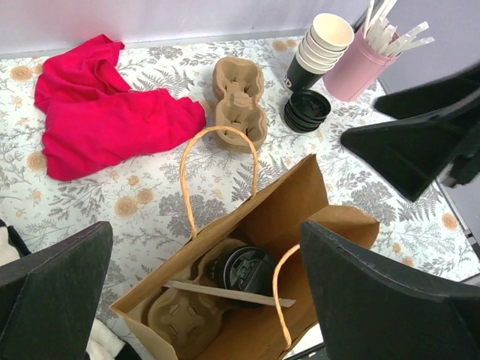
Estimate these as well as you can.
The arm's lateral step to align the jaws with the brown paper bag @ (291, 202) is 10.1 cm right.
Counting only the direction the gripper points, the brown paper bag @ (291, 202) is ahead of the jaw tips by 15.9 cm.
